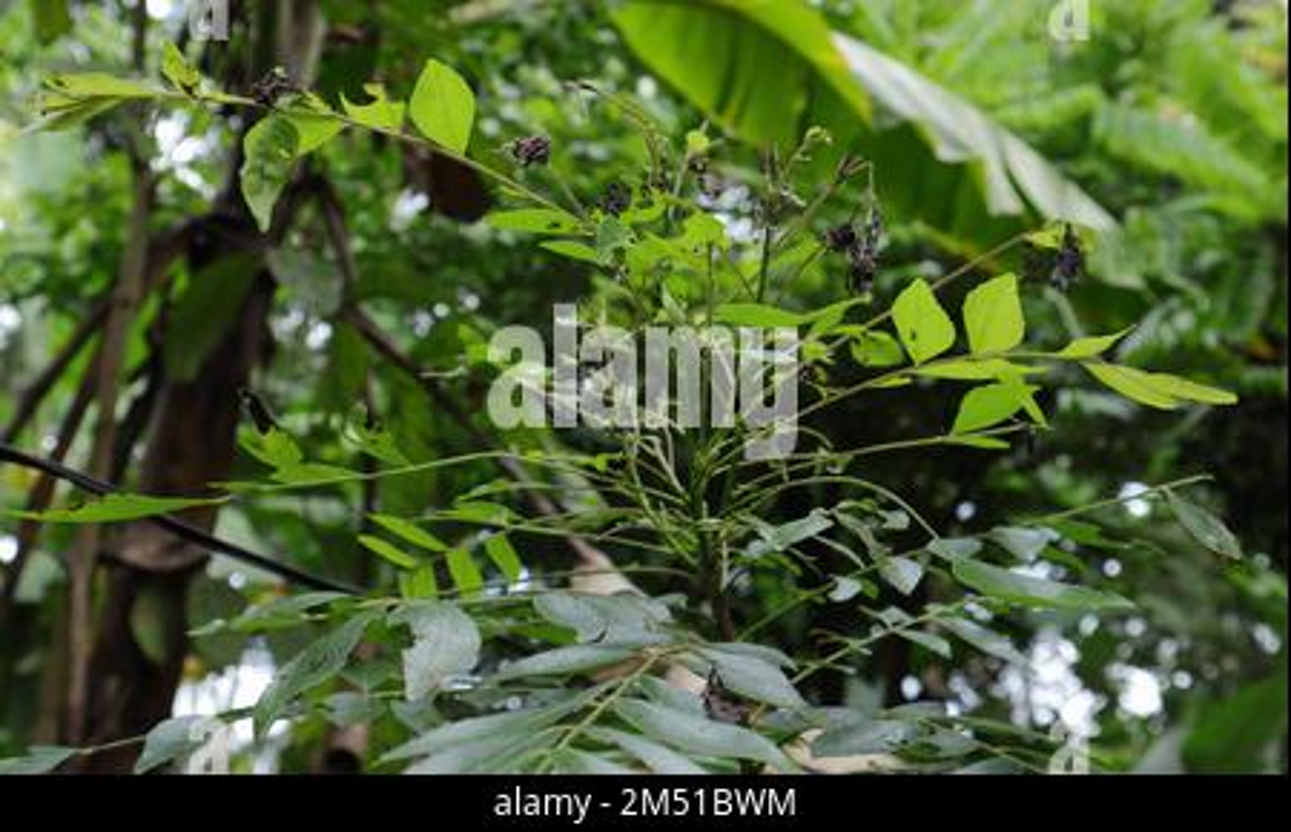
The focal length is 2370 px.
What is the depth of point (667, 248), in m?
1.03
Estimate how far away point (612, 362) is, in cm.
113.9
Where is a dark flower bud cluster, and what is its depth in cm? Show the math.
Location: (859, 251)
Endpoints: (859, 294), (873, 205)
Span in the image = sqrt((873 - 859)^2 + (294 - 205)^2) = 90 px
Real span: about 4.2 cm
Distance = focal length * real span / span in the image = 2370 * 4.2 / 90 = 110.6 cm
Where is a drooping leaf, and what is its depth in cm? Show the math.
Location: (1034, 589)
Endpoints: (953, 569), (1131, 606)
Span in the image = sqrt((1131 - 953)^2 + (606 - 569)^2) = 182 px
Real span: about 7.9 cm
Distance = focal length * real span / span in the image = 2370 * 7.9 / 182 = 102.9 cm
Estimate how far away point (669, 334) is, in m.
1.12
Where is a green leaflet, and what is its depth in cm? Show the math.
Location: (443, 107)
Endpoints: (426, 64), (460, 150)
Span in the image = sqrt((460 - 426)^2 + (150 - 64)^2) = 92 px
Real span: about 4.1 cm
Distance = focal length * real span / span in the image = 2370 * 4.1 / 92 = 105.6 cm
